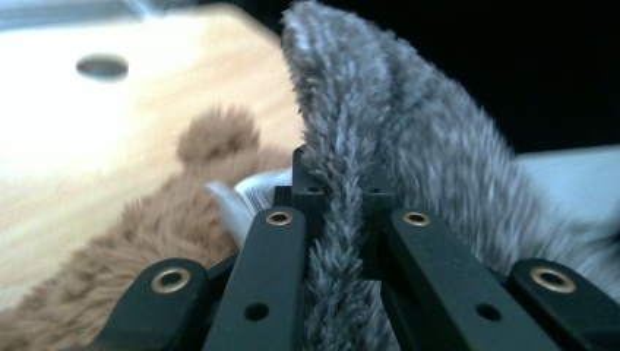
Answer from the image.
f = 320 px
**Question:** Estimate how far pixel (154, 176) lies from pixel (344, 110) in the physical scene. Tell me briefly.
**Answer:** 217 mm

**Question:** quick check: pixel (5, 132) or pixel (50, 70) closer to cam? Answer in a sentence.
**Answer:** It looks like pixel (5, 132) is nearer.

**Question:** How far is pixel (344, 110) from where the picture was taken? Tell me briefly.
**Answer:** 100 mm or so.

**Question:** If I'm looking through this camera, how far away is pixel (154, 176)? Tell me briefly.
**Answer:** Roughly 264 mm from the viewpoint.

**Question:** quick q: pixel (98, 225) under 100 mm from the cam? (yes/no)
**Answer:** no

